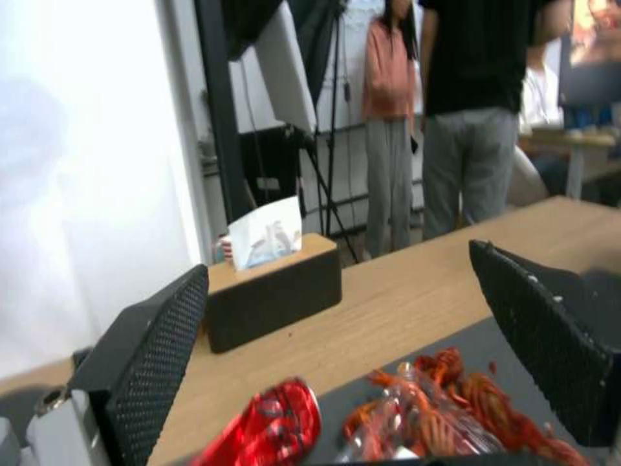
**So how far away from us is the surface at <168, 397> in this picture?
[A] 5.6 cm
[B] 3.6 cm
[C] 14.0 cm
[D] 8.9 cm**
D

**how far the surface at <105, 146> from the surface at <87, 422>
[A] 27.4 cm
[B] 47.6 cm
[C] 82.5 cm**
B

**camera distance: the surface at <87, 422> less than the surface at <105, 146>?
[A] Yes
[B] No**
A

**Need the closer of the surface at <489, 287> and the surface at <87, 238> to the camera.
[A] the surface at <489, 287>
[B] the surface at <87, 238>**
A

**Which is further off, the surface at <59, 219> or the surface at <445, 173>?
[A] the surface at <445, 173>
[B] the surface at <59, 219>**
A

**How far from the surface at <489, 287> is the surface at <59, 219>?
[A] 54.5 cm
[B] 85.6 cm**
A

**How far apart, point to point, are the surface at <87, 238> and the surface at <445, 173>?
[A] 36.5 cm
[B] 61.6 cm
[C] 104.0 cm
[D] 175.6 cm**
C

